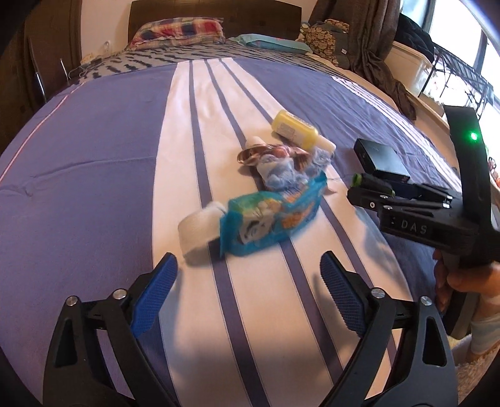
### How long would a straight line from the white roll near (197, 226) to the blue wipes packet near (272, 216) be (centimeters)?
4.5 centimeters.

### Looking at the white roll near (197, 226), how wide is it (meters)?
0.020 meters.

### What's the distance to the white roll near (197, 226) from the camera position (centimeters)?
10.9 centimeters.

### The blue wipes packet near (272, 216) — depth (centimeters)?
11.5 centimeters.

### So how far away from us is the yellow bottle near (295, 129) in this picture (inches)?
8.3 inches.

